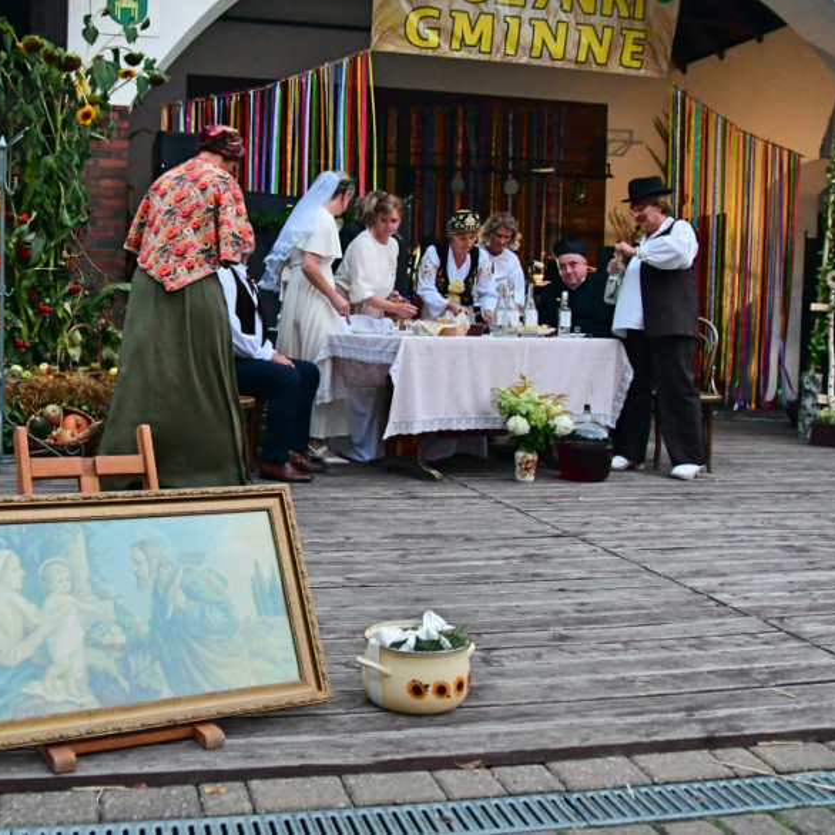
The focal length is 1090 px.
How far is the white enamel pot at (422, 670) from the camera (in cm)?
251.2
